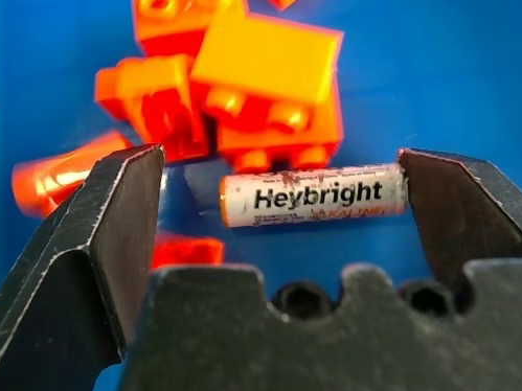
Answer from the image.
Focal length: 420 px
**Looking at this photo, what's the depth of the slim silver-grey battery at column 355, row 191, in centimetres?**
10.2 centimetres

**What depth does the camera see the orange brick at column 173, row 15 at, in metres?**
0.112 metres

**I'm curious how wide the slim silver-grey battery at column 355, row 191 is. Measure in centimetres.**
1.2 centimetres

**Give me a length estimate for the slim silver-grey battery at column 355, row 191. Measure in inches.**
1.8 inches

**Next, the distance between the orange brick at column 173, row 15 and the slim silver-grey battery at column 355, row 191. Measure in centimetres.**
6.7 centimetres

